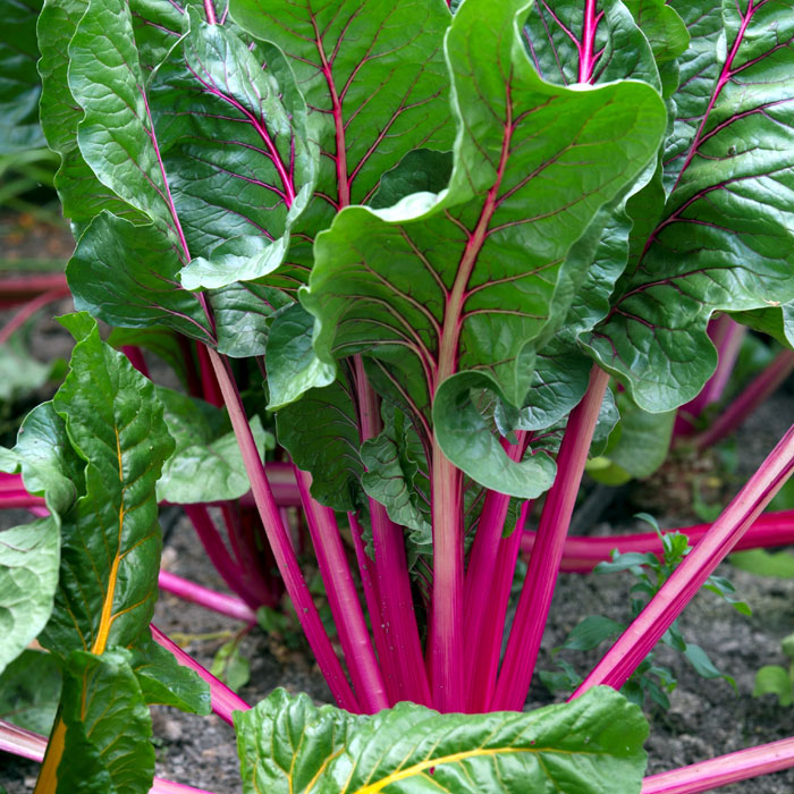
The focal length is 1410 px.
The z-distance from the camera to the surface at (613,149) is 27.9 inches.
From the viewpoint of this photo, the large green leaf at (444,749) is 28.6 inches away.
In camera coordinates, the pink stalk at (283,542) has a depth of 35.1 inches.
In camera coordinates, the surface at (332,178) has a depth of 32.0 inches.
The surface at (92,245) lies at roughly 33.5 inches from the camera.
